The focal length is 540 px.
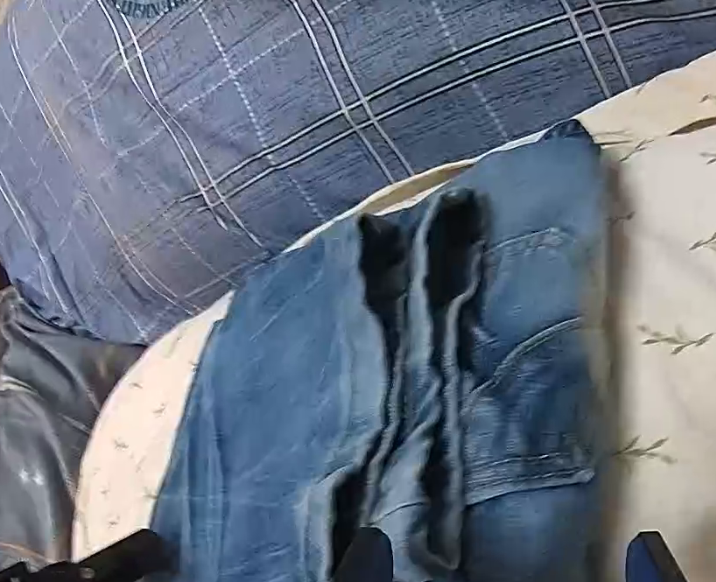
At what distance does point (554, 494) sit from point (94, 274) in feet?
1.70

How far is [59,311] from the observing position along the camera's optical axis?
569 millimetres

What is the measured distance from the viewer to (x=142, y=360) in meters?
0.45

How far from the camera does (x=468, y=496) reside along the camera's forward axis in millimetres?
124

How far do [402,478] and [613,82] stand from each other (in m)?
0.24

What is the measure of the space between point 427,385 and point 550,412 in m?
0.03

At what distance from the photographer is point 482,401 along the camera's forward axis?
0.14m

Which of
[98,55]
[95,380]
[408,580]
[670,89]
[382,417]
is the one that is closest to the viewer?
[408,580]

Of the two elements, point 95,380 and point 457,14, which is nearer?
point 457,14

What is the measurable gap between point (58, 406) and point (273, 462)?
1.509ft

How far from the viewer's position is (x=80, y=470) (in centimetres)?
47.0

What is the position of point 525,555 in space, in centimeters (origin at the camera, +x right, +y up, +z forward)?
(3.8, -6.2, 11.2)

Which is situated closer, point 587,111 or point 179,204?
point 587,111

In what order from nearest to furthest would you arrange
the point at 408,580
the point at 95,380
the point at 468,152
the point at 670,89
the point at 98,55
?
the point at 408,580, the point at 670,89, the point at 468,152, the point at 98,55, the point at 95,380

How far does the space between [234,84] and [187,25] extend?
0.206 ft

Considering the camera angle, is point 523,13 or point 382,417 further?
point 523,13

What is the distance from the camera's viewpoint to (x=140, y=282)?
1.611 ft

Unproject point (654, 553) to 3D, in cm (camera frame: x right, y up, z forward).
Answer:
(5.6, -5.0, 8.4)

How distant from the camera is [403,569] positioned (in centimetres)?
11.6

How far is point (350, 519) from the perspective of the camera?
12.8 centimetres

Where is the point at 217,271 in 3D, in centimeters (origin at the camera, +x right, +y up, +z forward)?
(-11.8, 1.9, 44.5)

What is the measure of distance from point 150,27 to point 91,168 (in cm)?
15.0

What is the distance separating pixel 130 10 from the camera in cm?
35.4
